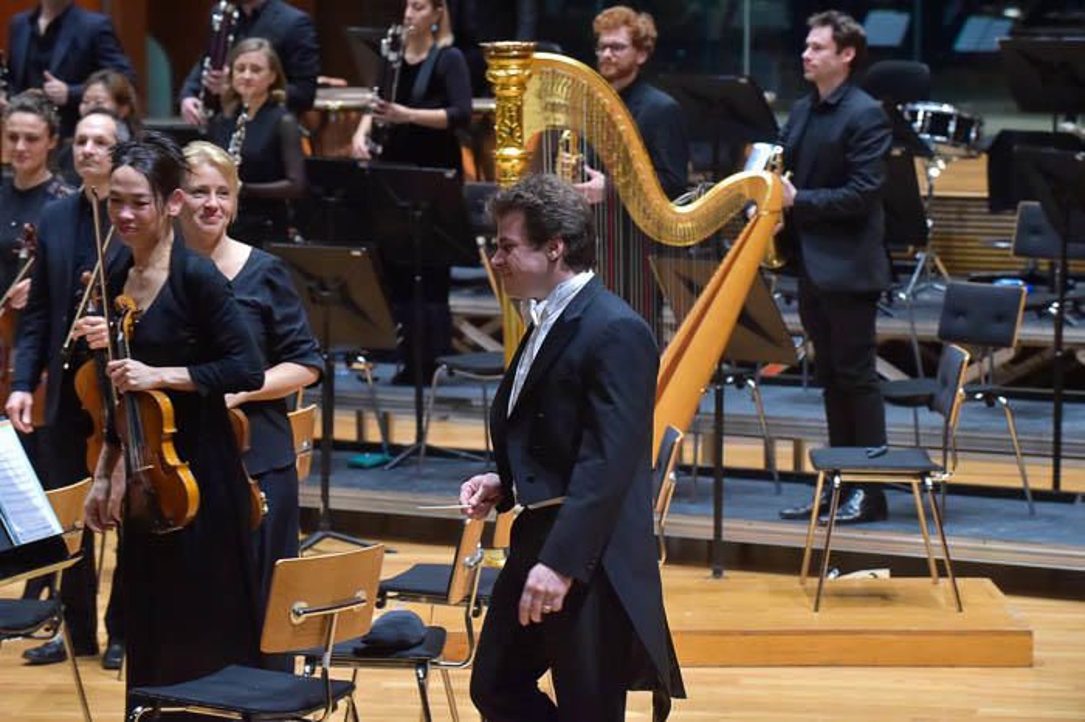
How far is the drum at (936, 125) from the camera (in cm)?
1820.3
